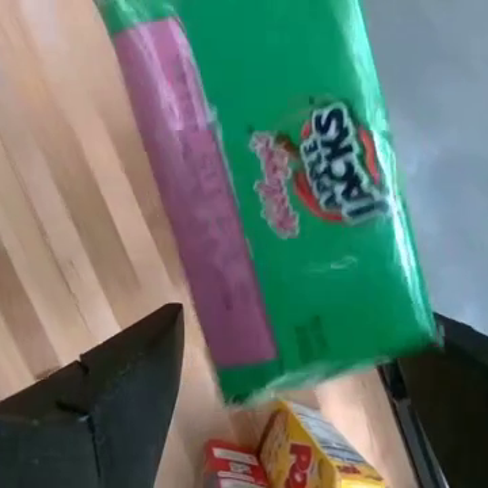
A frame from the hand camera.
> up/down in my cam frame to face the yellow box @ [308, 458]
down
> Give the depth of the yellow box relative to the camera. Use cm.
30.4 centimetres
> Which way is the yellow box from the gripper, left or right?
right
